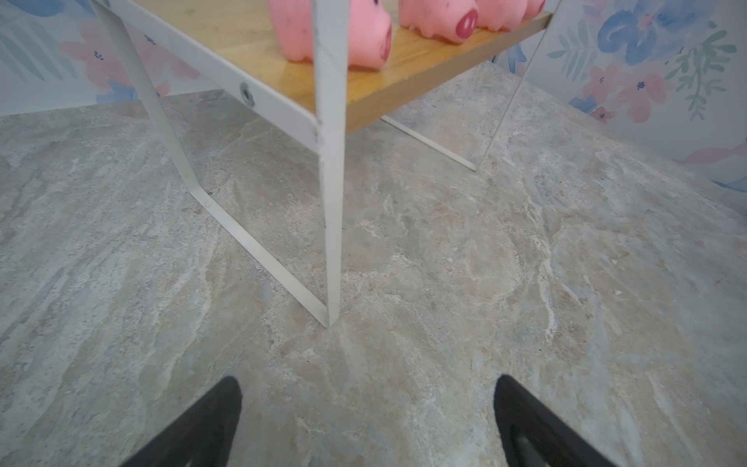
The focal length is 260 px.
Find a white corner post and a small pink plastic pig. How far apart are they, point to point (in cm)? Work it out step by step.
White corner post: at (328, 102), depth ≈ 7.9 cm
Small pink plastic pig: at (444, 18), depth ≈ 13.5 cm
Offset across the image ≈ 8.5 cm
Depth offset = 13.5 − 7.9 = 5.6 cm
Total distance = √(offset across the image² + depth offset²) = √(8.5² + 5.6²) = 10.2 cm
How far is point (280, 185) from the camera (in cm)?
30.0
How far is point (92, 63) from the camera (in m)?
0.350
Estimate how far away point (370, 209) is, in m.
0.296
